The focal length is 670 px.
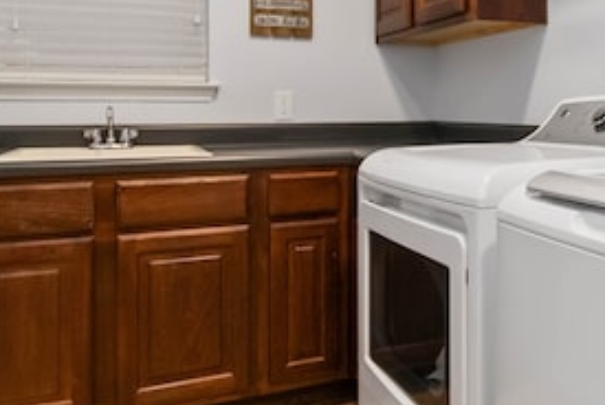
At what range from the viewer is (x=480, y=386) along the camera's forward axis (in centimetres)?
118

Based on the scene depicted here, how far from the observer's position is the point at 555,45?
213 cm

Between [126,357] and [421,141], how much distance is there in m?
1.52

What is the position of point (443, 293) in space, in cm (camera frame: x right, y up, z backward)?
(28, -18, -131)

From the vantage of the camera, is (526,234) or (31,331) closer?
(526,234)

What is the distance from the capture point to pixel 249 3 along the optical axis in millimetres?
2813

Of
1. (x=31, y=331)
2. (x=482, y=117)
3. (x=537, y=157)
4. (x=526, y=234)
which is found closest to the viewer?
(x=526, y=234)

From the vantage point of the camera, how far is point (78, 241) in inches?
87.5

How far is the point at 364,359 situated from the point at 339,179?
0.81 m

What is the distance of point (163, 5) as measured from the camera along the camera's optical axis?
9.04 ft

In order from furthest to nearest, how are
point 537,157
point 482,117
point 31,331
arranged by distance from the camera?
point 482,117 → point 31,331 → point 537,157

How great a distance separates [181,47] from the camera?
110 inches

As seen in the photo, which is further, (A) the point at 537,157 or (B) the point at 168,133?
(B) the point at 168,133

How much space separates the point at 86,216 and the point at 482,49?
157cm

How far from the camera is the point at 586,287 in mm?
885

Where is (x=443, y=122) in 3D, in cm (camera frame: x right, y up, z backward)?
(64, 36, -293)

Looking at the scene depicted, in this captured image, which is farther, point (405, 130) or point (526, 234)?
point (405, 130)

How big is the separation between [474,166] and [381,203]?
372 mm

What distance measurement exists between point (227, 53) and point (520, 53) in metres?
1.20

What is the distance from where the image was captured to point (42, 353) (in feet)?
7.32

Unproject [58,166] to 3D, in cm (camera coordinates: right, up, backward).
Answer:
(-70, 12, -217)

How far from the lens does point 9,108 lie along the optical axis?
8.79ft

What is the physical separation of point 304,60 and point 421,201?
1.69 metres
